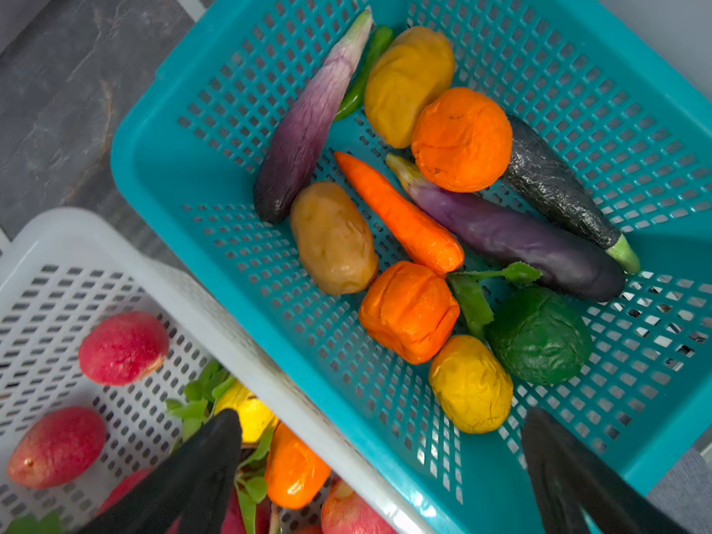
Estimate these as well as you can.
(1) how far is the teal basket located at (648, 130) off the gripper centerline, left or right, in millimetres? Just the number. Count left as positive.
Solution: -168
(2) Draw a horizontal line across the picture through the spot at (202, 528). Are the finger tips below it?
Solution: no
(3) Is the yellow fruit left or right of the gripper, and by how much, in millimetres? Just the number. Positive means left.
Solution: -61
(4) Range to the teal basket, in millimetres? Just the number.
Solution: 189
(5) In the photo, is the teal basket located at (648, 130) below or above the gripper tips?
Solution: above
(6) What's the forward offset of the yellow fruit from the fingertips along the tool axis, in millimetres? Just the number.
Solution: 81
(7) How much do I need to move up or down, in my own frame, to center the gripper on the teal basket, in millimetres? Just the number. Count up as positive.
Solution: 65
